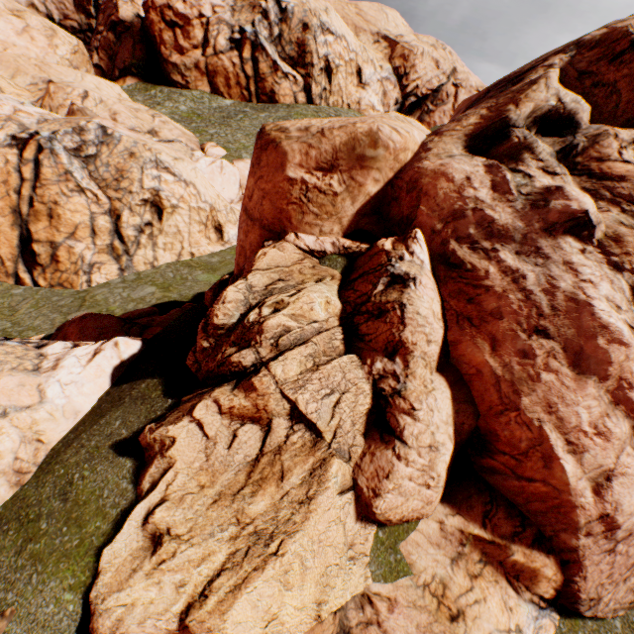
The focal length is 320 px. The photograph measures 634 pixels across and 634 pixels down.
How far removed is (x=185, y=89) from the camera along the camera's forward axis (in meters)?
48.9

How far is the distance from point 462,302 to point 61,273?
19.8 metres

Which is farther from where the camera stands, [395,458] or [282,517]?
[395,458]

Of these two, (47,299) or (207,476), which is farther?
(47,299)

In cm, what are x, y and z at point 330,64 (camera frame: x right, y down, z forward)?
(219, -4126, 5188)

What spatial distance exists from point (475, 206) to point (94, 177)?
2045cm

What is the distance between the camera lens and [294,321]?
19.8 ft

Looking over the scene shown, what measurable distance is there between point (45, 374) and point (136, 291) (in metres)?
11.4

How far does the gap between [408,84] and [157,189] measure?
6441 cm

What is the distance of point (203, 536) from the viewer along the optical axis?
16.1 feet

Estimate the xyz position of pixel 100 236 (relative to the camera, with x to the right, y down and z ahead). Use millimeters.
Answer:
(-12003, -4477, 17578)

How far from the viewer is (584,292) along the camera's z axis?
5.36m

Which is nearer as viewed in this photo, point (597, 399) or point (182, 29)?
point (597, 399)

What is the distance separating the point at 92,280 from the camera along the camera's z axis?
17391mm

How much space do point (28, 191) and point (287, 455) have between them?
66.3 ft

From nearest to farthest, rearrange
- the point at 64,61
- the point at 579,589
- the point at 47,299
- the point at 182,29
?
the point at 579,589
the point at 47,299
the point at 64,61
the point at 182,29

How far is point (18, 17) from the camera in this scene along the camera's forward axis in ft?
118

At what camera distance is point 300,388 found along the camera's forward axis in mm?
5746

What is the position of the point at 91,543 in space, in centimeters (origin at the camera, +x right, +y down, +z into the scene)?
(-353, 354, 496)

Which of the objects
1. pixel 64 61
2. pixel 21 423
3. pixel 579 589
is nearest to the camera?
pixel 579 589

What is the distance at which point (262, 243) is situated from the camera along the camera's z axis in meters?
8.05

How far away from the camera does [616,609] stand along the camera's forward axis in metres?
5.21

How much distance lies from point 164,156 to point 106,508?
20.3 meters
